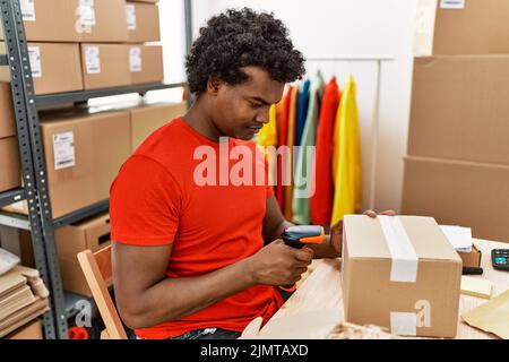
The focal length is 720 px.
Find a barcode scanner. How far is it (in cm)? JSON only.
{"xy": [301, 241], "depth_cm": 172.1}
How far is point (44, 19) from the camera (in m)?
2.400
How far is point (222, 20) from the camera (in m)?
1.873
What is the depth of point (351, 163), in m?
3.155
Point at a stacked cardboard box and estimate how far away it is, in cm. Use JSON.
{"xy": [83, 156], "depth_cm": 259.8}
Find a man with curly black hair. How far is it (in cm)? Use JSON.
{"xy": [209, 222], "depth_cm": 183.9}
